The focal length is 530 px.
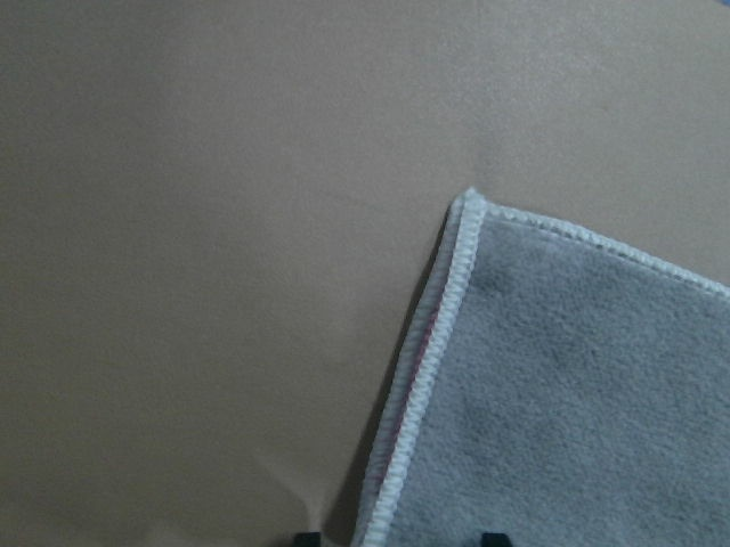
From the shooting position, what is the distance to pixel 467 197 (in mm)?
167

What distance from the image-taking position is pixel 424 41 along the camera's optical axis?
167mm

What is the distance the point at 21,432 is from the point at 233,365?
5.9 cm

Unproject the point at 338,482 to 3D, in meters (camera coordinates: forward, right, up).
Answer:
(0.159, -0.008, -0.062)

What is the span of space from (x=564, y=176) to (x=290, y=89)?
9.2 centimetres

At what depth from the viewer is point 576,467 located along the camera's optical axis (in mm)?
171

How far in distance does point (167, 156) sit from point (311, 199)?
43 millimetres

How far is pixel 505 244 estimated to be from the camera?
0.550 feet

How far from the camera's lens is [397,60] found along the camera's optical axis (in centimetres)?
16.5

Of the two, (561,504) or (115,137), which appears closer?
(115,137)

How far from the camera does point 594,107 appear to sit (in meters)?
0.177

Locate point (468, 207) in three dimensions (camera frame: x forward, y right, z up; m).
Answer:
(0.166, 0.032, 0.022)

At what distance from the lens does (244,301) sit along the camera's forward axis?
15.5cm

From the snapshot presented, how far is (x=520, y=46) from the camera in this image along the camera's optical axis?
0.173m

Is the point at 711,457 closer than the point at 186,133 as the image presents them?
No

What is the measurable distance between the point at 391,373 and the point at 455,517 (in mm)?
49

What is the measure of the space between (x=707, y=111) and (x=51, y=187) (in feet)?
0.698

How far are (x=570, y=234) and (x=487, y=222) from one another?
0.095 feet

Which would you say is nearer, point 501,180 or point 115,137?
point 115,137

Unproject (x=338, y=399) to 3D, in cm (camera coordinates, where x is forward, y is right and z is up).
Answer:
(16.0, -0.8, -3.7)

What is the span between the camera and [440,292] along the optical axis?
164mm
